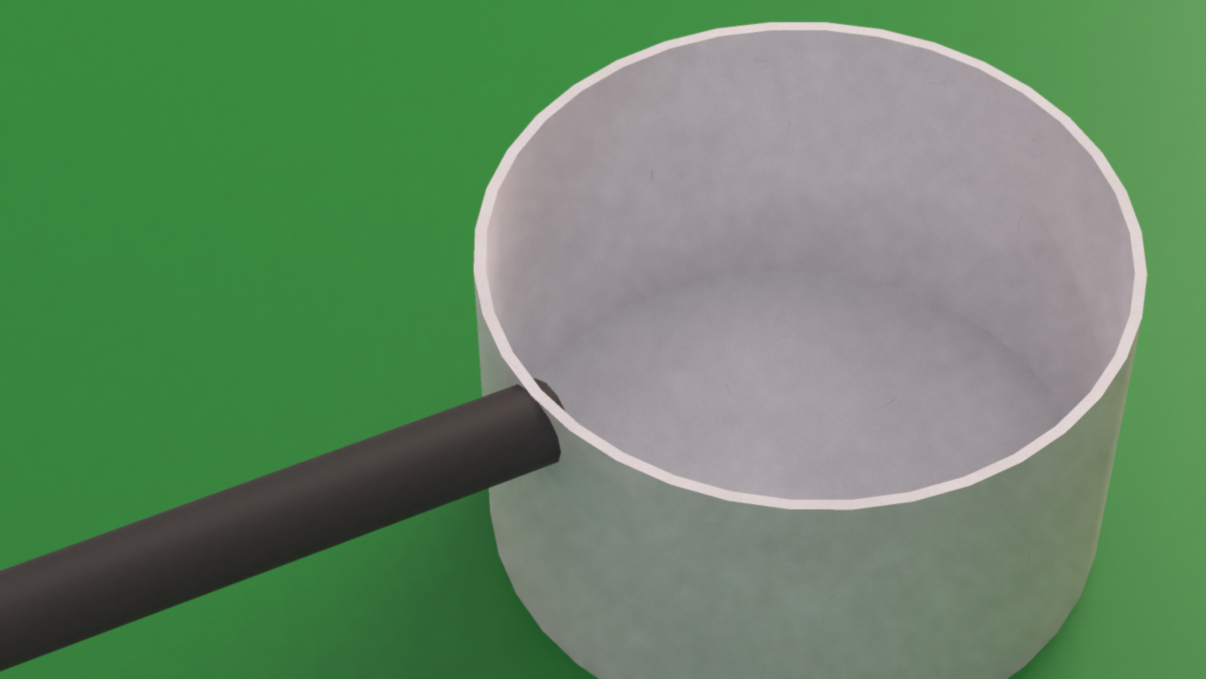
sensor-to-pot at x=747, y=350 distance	42.7 inches
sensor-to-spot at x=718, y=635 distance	38.3 inches
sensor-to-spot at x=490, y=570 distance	40.9 inches
